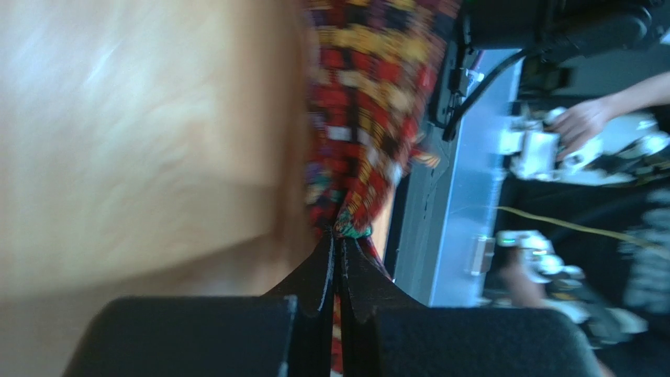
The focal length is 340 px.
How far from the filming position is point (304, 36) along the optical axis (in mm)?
138

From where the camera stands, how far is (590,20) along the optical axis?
8.63 inches

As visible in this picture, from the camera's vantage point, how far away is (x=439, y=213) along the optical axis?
0.35 meters

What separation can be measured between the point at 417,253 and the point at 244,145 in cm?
23.8

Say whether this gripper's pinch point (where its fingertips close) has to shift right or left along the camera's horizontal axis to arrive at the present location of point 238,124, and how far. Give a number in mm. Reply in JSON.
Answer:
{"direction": "left", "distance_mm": 34}

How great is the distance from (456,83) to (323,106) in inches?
8.47

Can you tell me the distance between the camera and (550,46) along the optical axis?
250mm

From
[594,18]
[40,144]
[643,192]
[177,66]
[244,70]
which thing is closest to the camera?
[40,144]

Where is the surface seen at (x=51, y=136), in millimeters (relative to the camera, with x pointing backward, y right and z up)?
(-73, -63, 12)

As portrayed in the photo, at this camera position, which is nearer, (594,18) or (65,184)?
(65,184)

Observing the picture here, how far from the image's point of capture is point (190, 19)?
0.10 m

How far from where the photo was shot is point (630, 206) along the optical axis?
29.99 inches

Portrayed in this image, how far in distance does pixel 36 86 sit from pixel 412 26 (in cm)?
10.5

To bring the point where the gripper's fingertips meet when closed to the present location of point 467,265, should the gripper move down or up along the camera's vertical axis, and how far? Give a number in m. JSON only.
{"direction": "down", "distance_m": 0.109}

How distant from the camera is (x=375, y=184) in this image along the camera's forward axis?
130 millimetres

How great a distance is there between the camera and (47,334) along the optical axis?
3.12 inches

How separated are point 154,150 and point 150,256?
0.03 m

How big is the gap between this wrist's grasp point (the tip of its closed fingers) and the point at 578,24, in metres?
0.22

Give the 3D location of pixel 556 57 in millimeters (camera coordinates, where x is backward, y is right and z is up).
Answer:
(-260, 167, 104)

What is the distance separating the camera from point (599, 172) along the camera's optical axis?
773 millimetres

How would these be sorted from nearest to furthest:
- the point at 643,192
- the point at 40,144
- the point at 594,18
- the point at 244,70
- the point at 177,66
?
the point at 40,144
the point at 177,66
the point at 244,70
the point at 594,18
the point at 643,192

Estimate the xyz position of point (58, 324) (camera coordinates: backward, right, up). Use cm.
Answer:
(-8.1, -6.7, -3.2)

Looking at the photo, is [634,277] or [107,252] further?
[634,277]

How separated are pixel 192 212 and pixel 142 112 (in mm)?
34

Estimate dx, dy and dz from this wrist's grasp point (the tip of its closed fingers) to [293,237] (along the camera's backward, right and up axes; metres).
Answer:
(-0.007, -0.020, -0.002)

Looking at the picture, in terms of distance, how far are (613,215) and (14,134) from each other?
1.00 metres

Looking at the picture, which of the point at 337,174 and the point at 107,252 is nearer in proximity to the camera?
the point at 107,252
